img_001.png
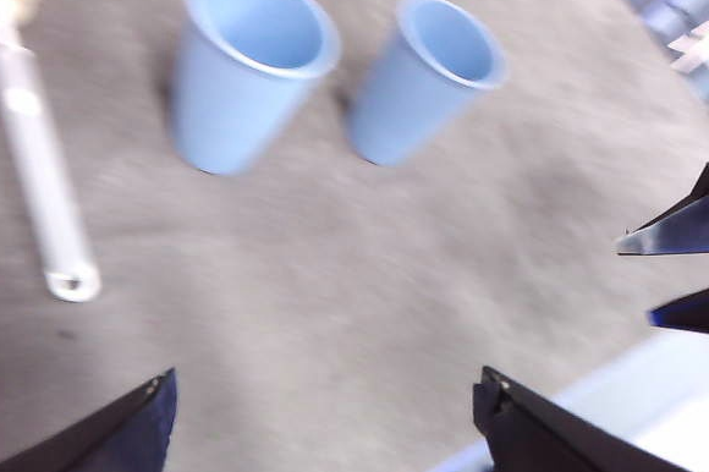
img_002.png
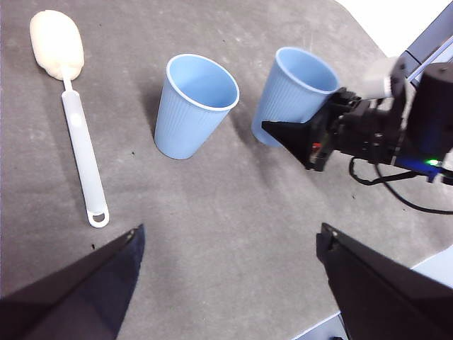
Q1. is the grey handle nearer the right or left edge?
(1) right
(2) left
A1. 2

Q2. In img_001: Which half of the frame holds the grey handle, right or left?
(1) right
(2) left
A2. 2

